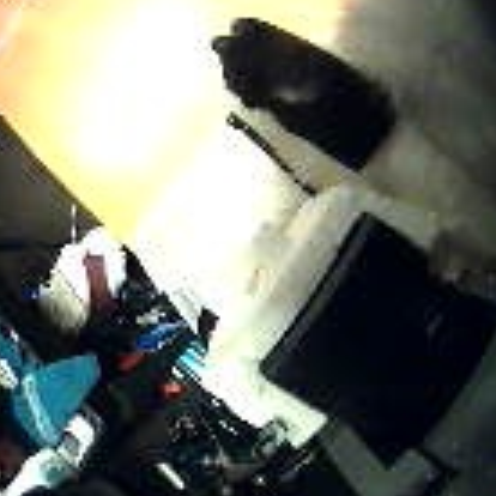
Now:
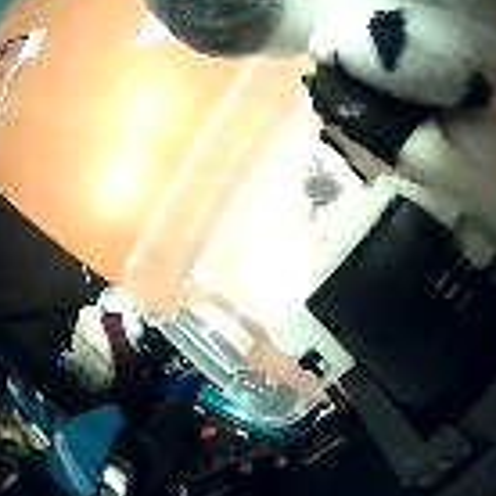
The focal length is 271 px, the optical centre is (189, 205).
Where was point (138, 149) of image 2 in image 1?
[162, 91]
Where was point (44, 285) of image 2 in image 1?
[29, 213]
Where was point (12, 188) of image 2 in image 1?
[13, 110]
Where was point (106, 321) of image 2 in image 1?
[87, 263]
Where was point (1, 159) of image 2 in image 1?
[6, 79]
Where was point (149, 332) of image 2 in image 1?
[130, 280]
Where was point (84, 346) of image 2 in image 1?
[62, 285]
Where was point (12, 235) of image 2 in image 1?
[3, 158]
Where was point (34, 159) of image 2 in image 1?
[42, 83]
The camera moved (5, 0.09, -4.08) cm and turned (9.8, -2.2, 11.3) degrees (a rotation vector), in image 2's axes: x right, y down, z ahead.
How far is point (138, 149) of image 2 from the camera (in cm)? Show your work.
Match in image 1: (162, 91)
Lens distortion: small
Without the rotation = (162, 91) rotated by (-9.8, 2.2, -11.3) degrees = (157, 148)
Parallax in x = 157 - 138 = 19 px
Pixels from centre = 157 - 189 = -32 px
Depth = (focal length * move right - pixels from centre * move ahead) / parallax = (271 * 5 - (-32) * (-4.08)) / 19 = (1355 - 130.56) / 19 = 1224.44 / 19 = 64.4 cm
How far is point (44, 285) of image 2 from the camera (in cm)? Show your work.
Match in image 1: (29, 213)
Lens distortion: too large to triangulate
Estimated depth ~ 206.5 cm
